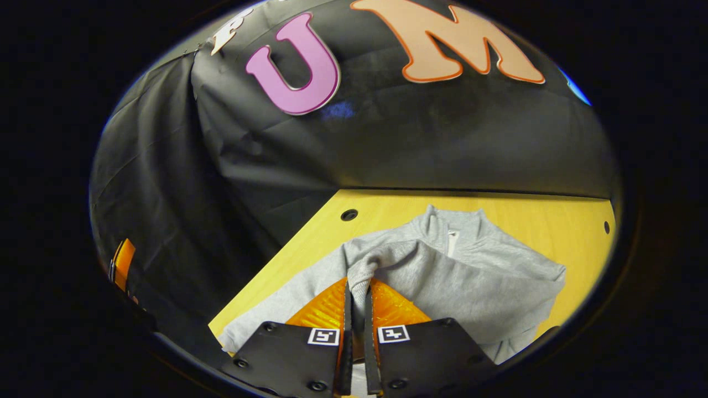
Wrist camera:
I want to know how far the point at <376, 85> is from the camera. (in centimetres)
30.8 cm
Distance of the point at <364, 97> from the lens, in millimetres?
338 mm
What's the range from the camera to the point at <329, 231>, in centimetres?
51.9 cm
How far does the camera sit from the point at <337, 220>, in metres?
0.549 m
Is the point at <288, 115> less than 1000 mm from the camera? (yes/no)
yes
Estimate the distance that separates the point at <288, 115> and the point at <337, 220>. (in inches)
15.5 in
